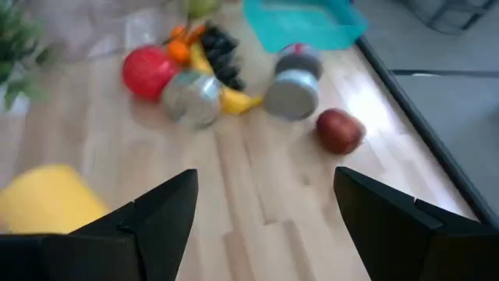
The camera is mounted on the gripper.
Tell me the width of the apple in the real world. I'd say 76 mm.
Could you estimate how far the banana is from the camera? Roughly 413 mm.
How far off is the red fruit from whoever took this picture? About 355 mm.
